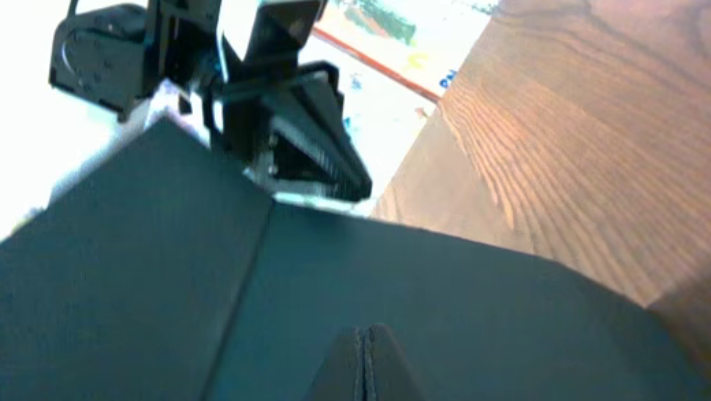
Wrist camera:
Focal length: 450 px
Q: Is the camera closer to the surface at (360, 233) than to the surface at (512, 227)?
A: yep
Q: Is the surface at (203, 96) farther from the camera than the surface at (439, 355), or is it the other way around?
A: the surface at (203, 96)
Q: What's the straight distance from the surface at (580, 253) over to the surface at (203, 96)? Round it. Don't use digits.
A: thirteen inches
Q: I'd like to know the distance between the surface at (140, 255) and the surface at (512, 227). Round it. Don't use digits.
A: sixteen inches
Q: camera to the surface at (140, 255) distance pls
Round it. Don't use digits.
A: seven inches
